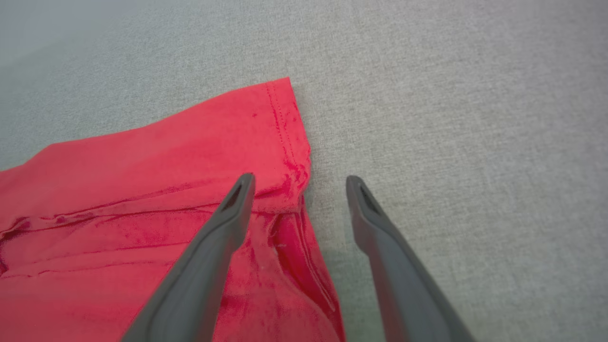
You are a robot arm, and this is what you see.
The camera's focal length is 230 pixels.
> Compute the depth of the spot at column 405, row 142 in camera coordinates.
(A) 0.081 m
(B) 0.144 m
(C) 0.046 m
B
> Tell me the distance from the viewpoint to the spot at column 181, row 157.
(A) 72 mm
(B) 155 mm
B
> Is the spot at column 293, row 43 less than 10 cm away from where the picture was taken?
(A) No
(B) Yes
A
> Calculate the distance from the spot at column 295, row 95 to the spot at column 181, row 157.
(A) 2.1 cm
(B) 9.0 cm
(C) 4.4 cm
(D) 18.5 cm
B
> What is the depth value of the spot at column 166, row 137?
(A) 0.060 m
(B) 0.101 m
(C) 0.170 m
C
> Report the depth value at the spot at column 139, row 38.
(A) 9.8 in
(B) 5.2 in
A
